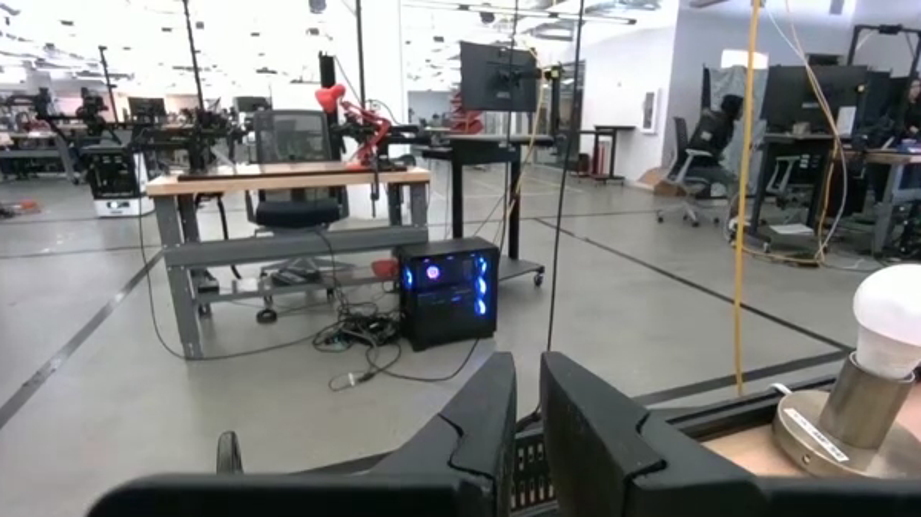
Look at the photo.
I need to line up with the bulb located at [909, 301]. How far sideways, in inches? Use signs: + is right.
10.4
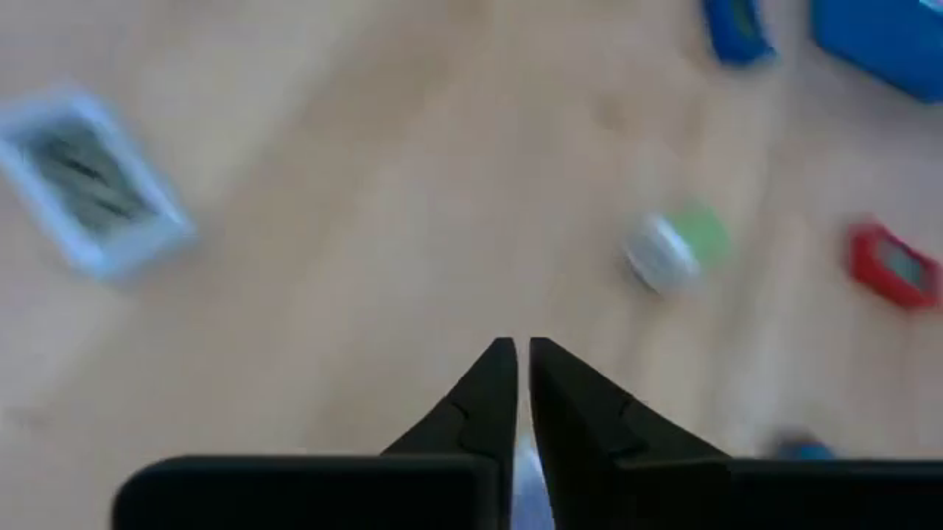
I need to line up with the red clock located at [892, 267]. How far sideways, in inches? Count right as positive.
9.4
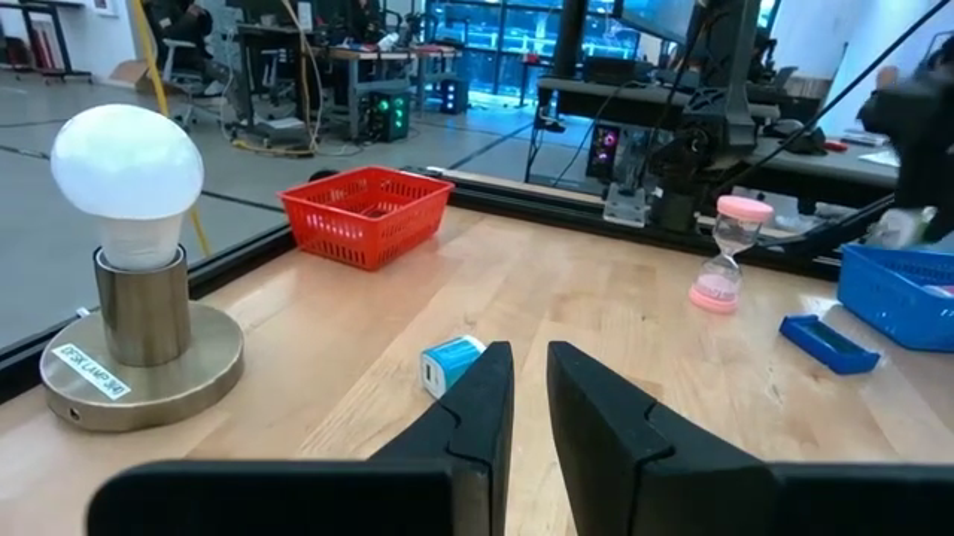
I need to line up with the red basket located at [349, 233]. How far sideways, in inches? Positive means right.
-5.0
